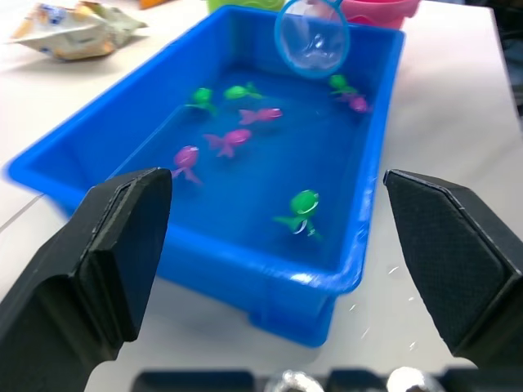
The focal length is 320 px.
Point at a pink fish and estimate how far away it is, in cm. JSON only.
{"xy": [239, 136], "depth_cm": 28.9}
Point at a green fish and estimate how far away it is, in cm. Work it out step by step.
Pixel: (237, 91)
Edges: (224, 91), (256, 90)
Span in pixels = sqrt((256 - 224)^2 + (91 - 90)^2) = 32 px
Actual span: about 3.4 cm
Distance from the camera = focal length * actual span / span in pixels = 320 * 3.4 / 32 = 34.0 cm
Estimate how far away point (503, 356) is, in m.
0.059
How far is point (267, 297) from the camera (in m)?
0.163
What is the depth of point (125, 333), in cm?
6.8
